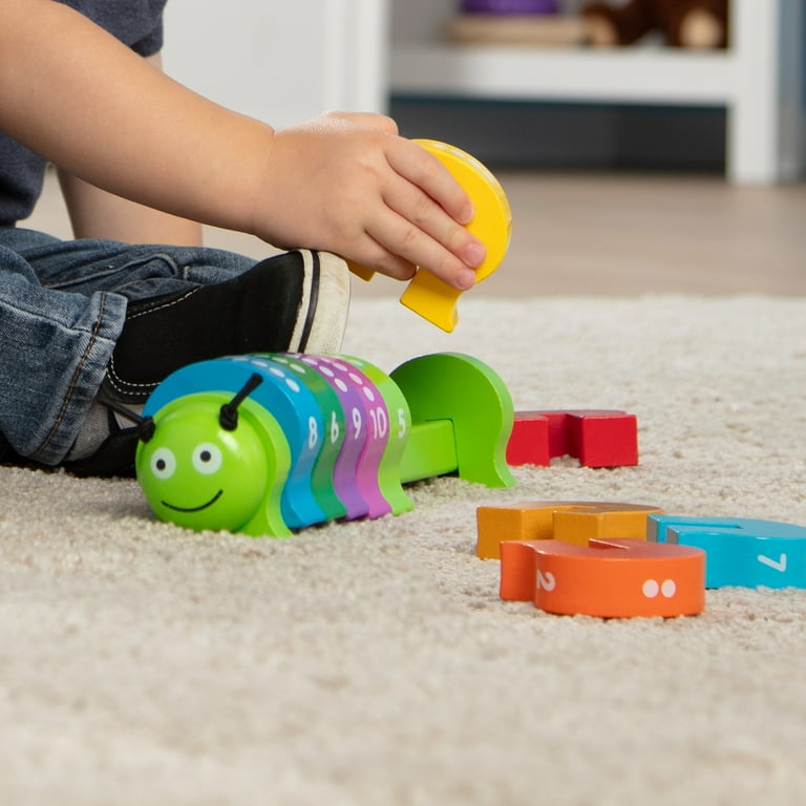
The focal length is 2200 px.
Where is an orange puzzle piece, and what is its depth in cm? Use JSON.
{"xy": [606, 576], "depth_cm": 75.3}
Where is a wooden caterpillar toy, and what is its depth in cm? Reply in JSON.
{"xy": [315, 438], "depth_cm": 84.7}
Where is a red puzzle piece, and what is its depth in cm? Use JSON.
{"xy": [574, 438], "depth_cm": 102.3}
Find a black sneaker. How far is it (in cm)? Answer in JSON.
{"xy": [207, 334], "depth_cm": 94.9}
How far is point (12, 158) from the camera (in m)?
1.22
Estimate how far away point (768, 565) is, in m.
0.81
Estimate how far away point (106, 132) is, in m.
0.96
